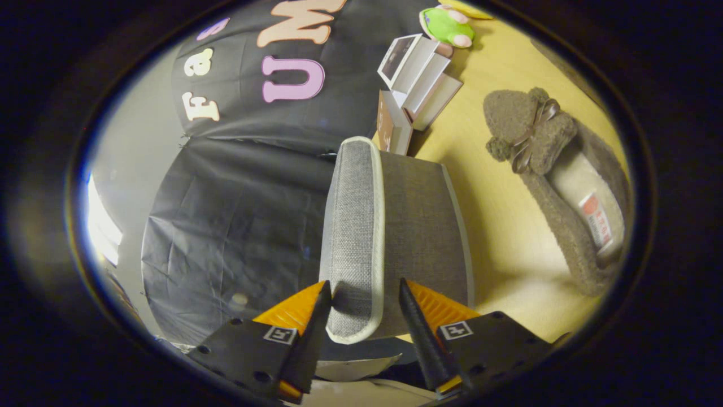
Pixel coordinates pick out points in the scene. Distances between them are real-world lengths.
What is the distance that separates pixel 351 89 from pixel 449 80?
0.549 m

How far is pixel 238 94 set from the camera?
1.811 ft

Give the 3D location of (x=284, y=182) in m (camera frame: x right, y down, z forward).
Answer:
(-0.423, -0.166, 0.895)

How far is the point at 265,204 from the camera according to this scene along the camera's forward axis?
2.669 feet

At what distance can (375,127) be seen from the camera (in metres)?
0.835

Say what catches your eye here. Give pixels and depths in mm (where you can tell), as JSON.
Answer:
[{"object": "grey shoe", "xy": [564, 186]}, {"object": "storage box lid", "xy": [356, 237], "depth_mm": 155}, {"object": "box wall", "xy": [423, 225], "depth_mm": 208}, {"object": "table", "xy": [508, 237], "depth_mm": 182}]

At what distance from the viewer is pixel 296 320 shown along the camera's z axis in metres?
0.082

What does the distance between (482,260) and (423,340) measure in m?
0.202

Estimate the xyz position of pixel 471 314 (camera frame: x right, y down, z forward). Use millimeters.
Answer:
(62, 69, 78)

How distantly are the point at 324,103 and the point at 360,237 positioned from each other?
32.18 inches

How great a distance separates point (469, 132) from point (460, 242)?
0.669 feet

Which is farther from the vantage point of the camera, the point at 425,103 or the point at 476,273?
the point at 425,103

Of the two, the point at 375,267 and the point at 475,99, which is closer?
the point at 375,267

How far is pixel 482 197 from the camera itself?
0.754 feet

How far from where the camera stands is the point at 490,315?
0.064 meters

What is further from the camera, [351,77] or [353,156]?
[351,77]

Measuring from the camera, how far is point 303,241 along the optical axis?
0.802 meters

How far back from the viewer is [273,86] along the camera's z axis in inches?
22.24
